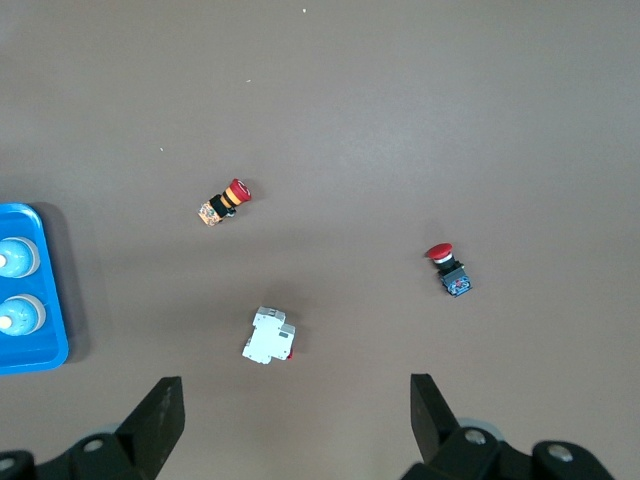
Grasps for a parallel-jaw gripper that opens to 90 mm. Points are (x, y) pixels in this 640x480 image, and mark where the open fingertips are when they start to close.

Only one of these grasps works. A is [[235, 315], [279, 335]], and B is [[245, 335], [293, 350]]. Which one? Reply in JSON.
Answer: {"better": "B", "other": "finger_hits_object"}

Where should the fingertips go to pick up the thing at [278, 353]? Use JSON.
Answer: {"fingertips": [[249, 325], [298, 343]]}

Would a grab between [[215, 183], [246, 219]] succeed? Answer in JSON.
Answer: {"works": true}

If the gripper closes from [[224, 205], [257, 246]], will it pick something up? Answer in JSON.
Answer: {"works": false, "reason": "finger_hits_object"}

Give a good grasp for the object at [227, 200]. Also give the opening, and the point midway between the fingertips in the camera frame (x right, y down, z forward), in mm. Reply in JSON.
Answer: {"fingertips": [[214, 189], [239, 219]], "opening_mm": 58, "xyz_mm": [-144, -56, 587]}

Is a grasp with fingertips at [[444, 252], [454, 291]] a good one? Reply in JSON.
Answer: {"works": false, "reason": "finger_hits_object"}

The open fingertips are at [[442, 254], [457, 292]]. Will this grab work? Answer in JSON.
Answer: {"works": false, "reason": "finger_hits_object"}

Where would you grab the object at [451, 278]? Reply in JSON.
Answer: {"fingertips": [[430, 276], [464, 259]]}

